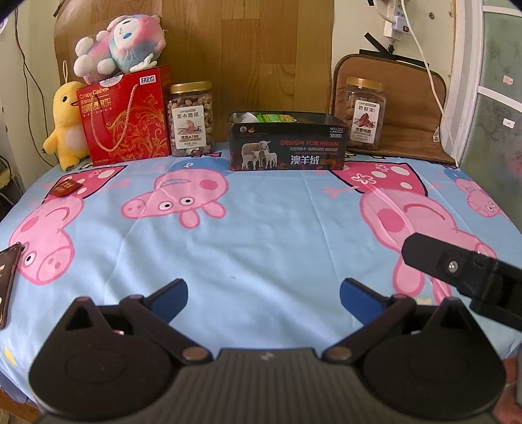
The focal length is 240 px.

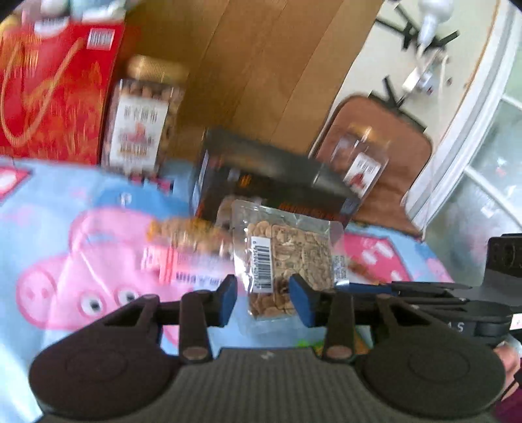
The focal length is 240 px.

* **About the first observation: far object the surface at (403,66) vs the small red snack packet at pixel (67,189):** surface at (403,66)
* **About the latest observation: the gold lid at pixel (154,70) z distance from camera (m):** 0.220
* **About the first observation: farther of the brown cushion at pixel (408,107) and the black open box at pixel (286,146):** brown cushion
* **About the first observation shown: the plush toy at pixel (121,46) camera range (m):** 0.321
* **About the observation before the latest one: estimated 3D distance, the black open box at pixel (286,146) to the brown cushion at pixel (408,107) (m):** 0.446
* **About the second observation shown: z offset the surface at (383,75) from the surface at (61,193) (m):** 0.211
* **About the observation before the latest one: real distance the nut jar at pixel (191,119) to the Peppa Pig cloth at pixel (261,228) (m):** 0.291
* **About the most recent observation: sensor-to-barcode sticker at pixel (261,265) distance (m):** 0.158
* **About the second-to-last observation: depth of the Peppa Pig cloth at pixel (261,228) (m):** 0.284
